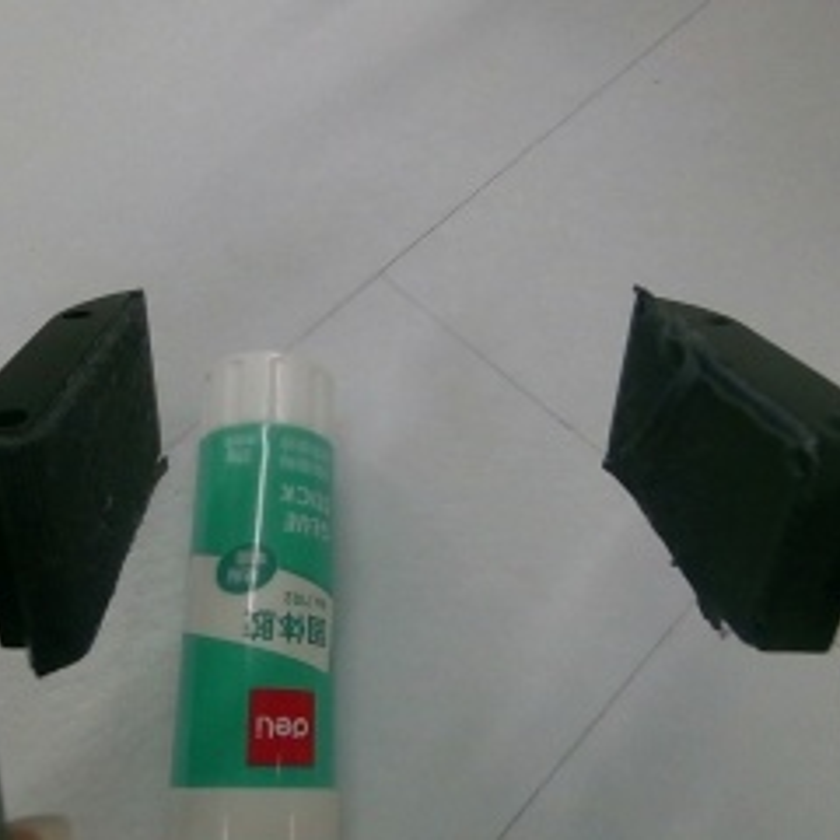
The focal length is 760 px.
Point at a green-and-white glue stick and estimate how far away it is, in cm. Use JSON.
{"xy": [260, 593], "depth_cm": 11.7}
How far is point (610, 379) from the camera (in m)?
0.159
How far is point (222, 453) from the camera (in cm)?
12.9
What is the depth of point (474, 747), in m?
0.129
